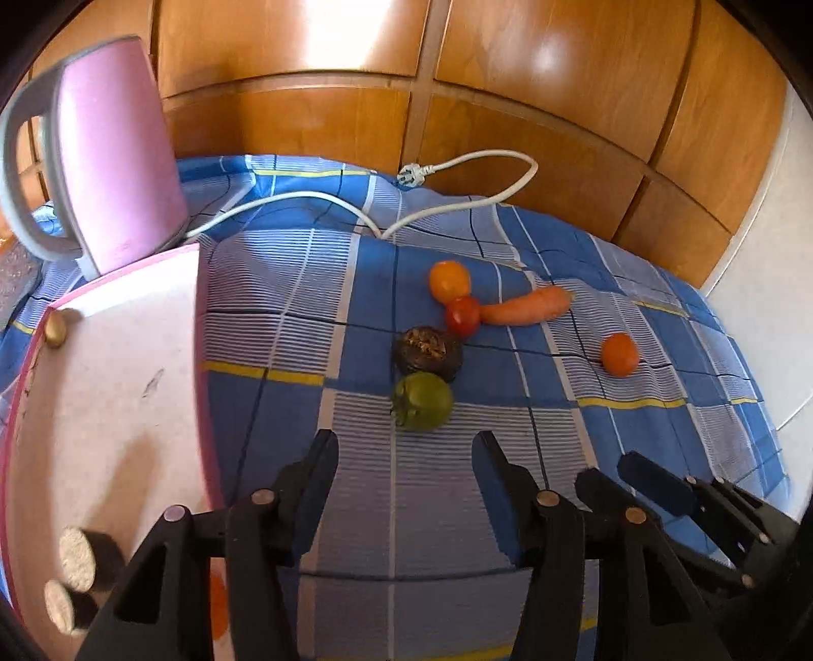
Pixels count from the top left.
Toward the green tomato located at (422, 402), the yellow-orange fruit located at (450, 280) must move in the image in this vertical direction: down.
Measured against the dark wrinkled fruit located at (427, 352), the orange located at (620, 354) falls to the right in the image.
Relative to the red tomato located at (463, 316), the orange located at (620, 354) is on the right in the image.
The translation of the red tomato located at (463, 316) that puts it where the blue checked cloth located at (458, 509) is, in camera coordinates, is 0.014 m to the left, 0.107 m down and 0.070 m back.
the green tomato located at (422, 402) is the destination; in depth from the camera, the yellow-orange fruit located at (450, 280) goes closer
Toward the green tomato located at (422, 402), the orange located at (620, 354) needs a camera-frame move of 0.173 m to the left, 0.024 m down and 0.061 m back.
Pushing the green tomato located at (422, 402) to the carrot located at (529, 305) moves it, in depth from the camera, farther
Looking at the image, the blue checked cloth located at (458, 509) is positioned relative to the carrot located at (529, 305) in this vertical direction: down.
